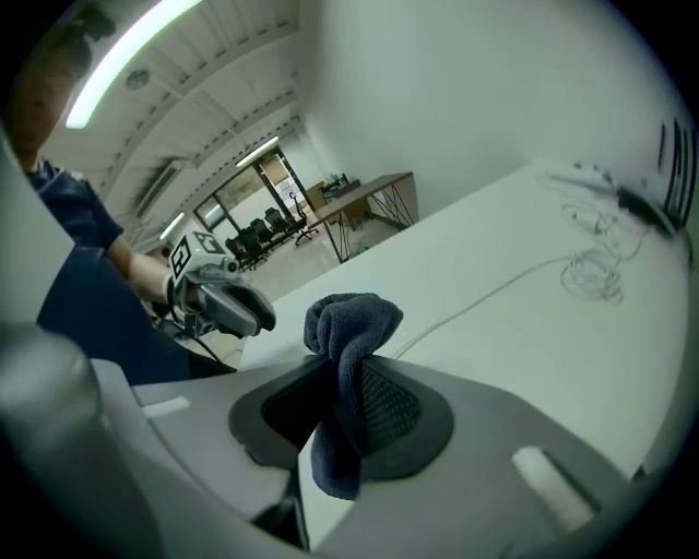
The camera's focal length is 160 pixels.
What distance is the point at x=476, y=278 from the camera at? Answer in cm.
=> 22.1
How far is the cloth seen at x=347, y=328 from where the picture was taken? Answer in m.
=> 0.101
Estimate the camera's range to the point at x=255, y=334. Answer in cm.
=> 17.9
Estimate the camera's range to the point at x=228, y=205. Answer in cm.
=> 377.9
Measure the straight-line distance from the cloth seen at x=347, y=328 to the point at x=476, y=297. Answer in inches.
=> 8.3
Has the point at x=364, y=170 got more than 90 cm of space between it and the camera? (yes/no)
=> Yes.
